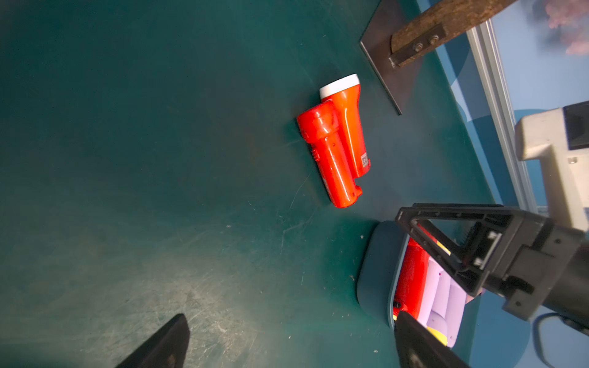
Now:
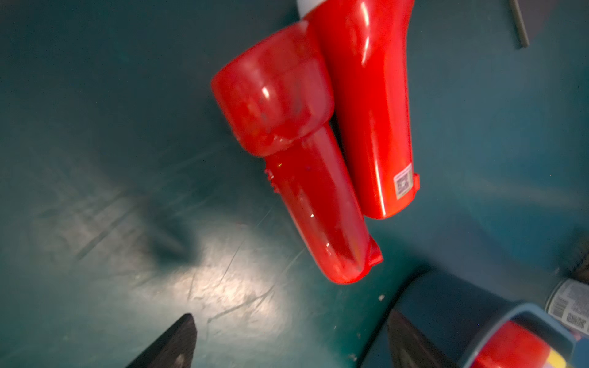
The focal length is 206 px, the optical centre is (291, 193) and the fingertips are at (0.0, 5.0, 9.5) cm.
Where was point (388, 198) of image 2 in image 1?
[359, 166]
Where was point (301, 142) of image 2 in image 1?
[330, 136]
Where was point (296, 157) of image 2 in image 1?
[328, 141]
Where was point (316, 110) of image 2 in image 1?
[334, 126]
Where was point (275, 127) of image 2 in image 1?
[321, 131]
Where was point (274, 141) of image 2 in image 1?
[320, 135]
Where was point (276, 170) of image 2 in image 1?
[319, 148]
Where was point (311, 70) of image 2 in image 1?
[333, 113]
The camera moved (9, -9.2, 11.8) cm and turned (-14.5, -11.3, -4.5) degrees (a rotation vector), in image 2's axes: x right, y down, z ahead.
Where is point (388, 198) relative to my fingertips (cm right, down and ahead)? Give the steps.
In image 1: (359, 166)
Lens distortion: small
With the camera's turn undone = (359, 166) rotated by (14.5, 11.3, 4.5) degrees = (419, 113)
Disparity in y = 113 - 198 = -85 px
Pixels from centre = 113 - 193 = -80 px
Depth = (focal length * move down - pixels from centre * move ahead) / disparity = (206 * (-9.2) - (-80) * 11.8) / (-85) = (-1895.2 - (-944)) / (-85) = -951.2 / (-85) = 11.2 cm
Right of the camera = (x - centre x) * depth / focal length = (388 - 291) * 11.2 / 206 = 5.3 cm
Down from the camera = (y - centre y) * depth / focal length = (198 - 193) * 11.2 / 206 = 0.3 cm
Offset = (right, down, depth) - fingertips = (5.3, 0.3, 11.2) - (0.0, 5.0, 9.5) = (5.3, -4.7, 1.7) cm
Between the fingers? no
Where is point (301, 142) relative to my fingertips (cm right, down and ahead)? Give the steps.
In image 1: (330, 136)
Lens distortion: small
With the camera's turn undone = (330, 136) rotated by (14.5, 11.3, 4.5) degrees = (389, 74)
Disparity in x = 389 - 301 = 88 px
Pixels from centre = 389 - 291 = 98 px
Depth = (focal length * move right - pixels from centre * move ahead) / disparity = (206 * 9 - 98 * 11.8) / 88 = (1854 - 1156.4) / 88 = 697.6 / 88 = 7.9 cm
Right of the camera = (x - centre x) * depth / focal length = (301 - 291) * 7.9 / 206 = 0.4 cm
Down from the camera = (y - centre y) * depth / focal length = (142 - 193) * 7.9 / 206 = -2.0 cm
Offset = (right, down, depth) - fingertips = (0.4, -2.0, 7.9) - (0.0, 5.0, 9.5) = (0.4, -7.0, -1.6) cm
Between the fingers? no
